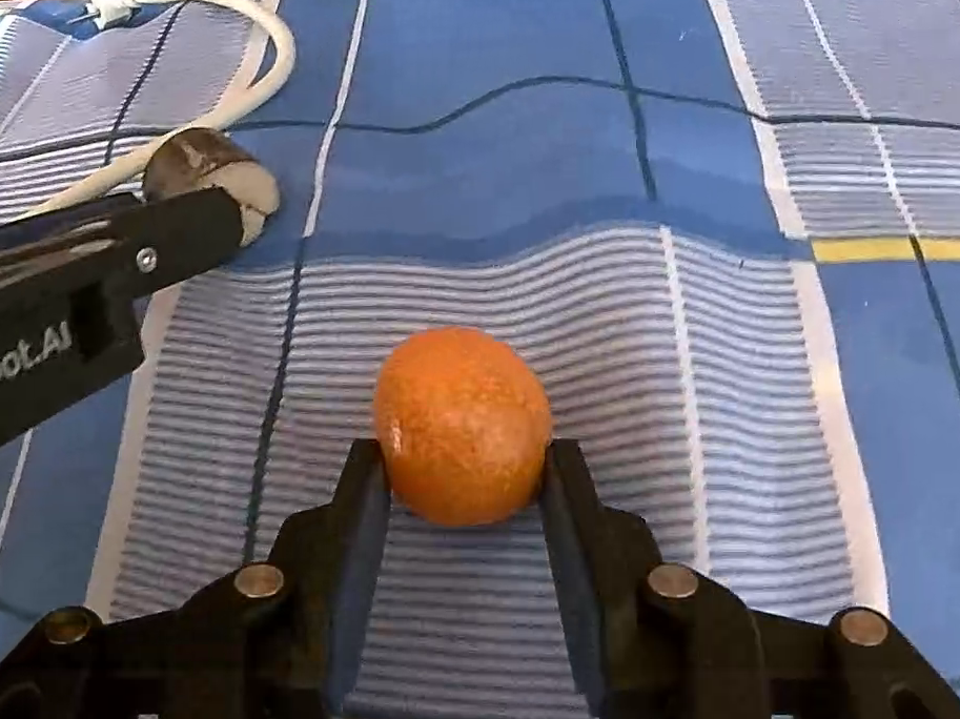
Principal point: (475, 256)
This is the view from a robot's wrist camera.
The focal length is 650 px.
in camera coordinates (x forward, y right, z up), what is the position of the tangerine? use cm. (10.6, 0.0, -2.6)
